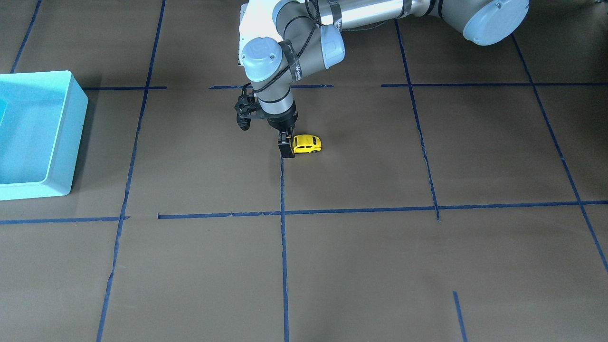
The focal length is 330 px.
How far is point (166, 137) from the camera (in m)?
0.91
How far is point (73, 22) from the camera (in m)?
1.06
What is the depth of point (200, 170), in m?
0.87
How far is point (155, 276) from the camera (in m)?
0.76
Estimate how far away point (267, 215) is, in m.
0.83
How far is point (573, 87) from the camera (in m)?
1.05
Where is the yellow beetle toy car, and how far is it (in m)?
(301, 143), 0.873 m
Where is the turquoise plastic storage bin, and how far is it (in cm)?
(42, 114), 91.7 cm
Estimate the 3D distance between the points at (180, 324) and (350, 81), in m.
0.80
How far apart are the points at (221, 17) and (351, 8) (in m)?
0.57
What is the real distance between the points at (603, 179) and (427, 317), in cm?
66.0
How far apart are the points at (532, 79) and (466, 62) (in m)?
0.21
